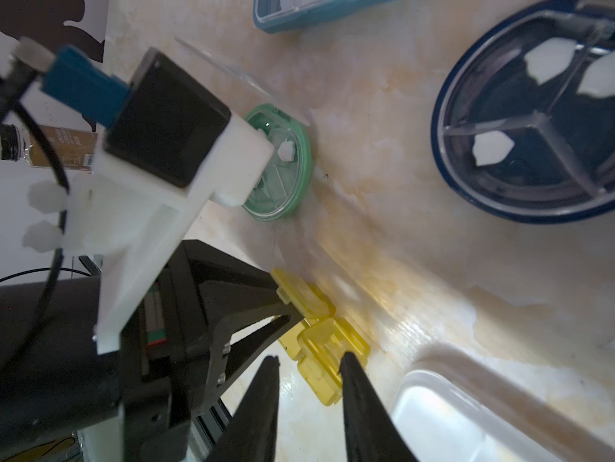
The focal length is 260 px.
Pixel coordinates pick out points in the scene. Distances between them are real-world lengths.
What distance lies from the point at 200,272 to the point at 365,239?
0.095m

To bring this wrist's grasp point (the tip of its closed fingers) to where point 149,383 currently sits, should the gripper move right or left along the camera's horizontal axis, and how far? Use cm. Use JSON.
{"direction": "left", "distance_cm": 5.1}

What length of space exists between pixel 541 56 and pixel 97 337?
187 millimetres

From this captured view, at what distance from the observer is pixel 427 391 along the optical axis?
124 mm

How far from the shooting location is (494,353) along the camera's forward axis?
0.396 feet

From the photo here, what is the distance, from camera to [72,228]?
8.5cm

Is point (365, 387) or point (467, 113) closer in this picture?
point (365, 387)

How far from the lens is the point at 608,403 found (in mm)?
100

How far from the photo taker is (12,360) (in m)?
0.087

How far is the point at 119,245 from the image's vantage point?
9.3 cm

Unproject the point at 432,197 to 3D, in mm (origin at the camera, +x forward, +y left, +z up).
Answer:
(131, -64, 16)

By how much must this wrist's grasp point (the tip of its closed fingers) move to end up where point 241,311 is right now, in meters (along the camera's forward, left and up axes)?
(0.024, 0.032, 0.014)

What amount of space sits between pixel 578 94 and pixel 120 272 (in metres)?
0.175

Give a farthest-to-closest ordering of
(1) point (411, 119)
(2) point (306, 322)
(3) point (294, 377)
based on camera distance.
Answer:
(3) point (294, 377) > (2) point (306, 322) > (1) point (411, 119)

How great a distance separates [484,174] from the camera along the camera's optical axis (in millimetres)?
109

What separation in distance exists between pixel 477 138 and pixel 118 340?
15.9cm

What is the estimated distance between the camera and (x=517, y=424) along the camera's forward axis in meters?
0.115

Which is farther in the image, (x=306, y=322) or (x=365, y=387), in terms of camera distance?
(x=306, y=322)

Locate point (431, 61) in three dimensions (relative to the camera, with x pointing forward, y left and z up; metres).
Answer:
(0.127, -0.062, 0.079)

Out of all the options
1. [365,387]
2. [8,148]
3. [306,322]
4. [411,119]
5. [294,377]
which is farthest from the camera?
[8,148]

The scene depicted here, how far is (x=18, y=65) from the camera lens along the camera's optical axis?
0.062 metres

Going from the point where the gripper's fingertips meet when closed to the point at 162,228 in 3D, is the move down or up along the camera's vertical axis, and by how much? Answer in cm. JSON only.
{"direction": "up", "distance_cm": 4.9}

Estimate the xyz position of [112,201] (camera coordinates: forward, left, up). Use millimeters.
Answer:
(86, 64, 9)

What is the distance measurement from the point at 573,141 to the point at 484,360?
94mm

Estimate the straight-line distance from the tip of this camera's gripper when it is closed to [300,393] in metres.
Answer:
0.116

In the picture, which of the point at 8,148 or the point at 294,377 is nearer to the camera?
the point at 294,377
